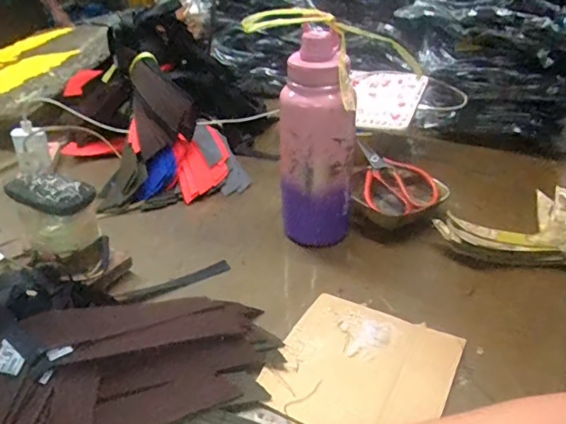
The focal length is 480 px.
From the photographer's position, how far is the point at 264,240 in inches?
26.10

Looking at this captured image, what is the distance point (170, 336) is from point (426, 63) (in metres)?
0.688

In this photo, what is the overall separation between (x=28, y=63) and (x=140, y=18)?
0.469 m

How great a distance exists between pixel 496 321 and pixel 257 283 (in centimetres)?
27.0

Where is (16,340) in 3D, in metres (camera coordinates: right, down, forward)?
(-0.220, 0.106, 0.400)

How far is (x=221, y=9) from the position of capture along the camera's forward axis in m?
1.124

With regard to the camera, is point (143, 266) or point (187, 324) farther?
point (143, 266)

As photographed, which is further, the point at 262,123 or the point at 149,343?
the point at 262,123

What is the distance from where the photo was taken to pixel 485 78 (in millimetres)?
822

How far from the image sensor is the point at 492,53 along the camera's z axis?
784mm

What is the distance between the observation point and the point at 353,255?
60.5 cm

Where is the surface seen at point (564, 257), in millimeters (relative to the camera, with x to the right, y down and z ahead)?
(336, 54, 575)

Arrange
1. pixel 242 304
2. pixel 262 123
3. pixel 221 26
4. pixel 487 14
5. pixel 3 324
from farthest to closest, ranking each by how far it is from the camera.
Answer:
1. pixel 221 26
2. pixel 262 123
3. pixel 487 14
4. pixel 242 304
5. pixel 3 324

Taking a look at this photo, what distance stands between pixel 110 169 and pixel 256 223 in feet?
0.902

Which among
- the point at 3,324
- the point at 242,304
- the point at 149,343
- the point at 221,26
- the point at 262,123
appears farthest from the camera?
the point at 221,26

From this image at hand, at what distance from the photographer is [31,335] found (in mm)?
405

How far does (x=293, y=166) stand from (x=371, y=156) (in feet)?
0.640

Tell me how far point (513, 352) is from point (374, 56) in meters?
0.699

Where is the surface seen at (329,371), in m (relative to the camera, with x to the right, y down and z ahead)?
(0.044, 0.151, 0.457)

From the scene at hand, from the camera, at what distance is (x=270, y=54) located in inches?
44.86

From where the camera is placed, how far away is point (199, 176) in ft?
2.492

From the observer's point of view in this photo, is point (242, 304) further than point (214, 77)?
No

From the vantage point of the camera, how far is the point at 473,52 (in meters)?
0.804
